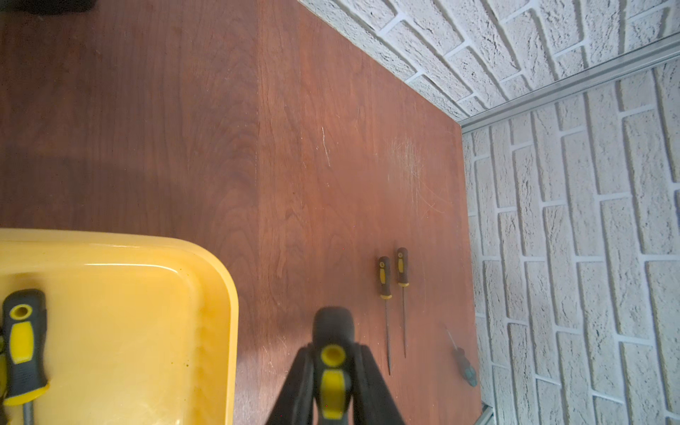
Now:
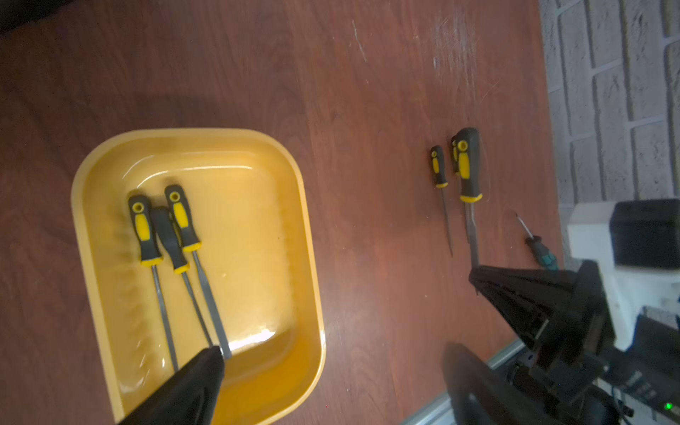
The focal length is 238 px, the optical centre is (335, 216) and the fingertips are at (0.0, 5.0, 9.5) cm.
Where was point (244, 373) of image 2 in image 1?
out of view
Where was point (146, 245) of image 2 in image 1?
out of view
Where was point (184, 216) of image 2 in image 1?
[29, 342]
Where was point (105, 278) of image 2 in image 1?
out of view
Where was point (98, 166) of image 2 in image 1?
out of view
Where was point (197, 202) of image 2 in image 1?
[69, 313]
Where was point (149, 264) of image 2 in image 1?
out of view
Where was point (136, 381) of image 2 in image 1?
out of view
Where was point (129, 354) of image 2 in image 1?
out of view
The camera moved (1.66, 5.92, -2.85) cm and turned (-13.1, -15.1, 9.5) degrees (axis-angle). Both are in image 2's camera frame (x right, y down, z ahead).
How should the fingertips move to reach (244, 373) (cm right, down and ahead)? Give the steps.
Same point in image 1: out of view, so can't triangulate
Depth by eye ≈ 25.7 cm
Right of the camera ≈ -9.8 cm
Down from the camera ≈ 15.8 cm
Offset = (right, down, depth) − fingertips = (-9.8, 15.8, 25.7) − (0.0, 5.0, 9.5) = (-9.8, 10.8, 16.2) cm
Between the fingers? no
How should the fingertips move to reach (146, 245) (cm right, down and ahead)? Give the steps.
Same point in image 1: out of view, so can't triangulate
Depth by eye ≈ 22.0 cm
Right of the camera ≈ -17.5 cm
Down from the camera ≈ 2.5 cm
Offset = (right, down, depth) − fingertips = (-17.5, 2.5, 22.0) − (0.0, 5.0, 9.5) = (-17.5, -2.5, 12.5) cm
Between the fingers? no
